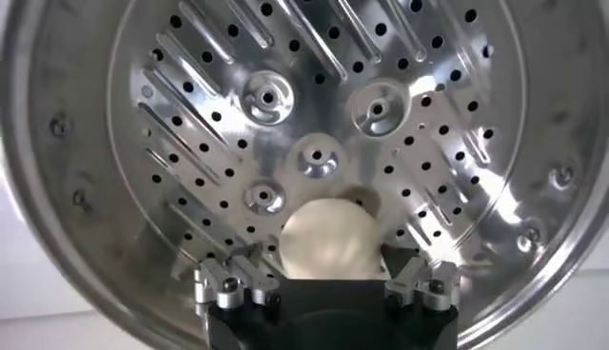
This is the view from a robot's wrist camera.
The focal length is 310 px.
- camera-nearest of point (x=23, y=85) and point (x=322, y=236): point (x=23, y=85)
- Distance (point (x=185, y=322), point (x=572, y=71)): 27 cm
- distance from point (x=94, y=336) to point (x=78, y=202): 41 cm
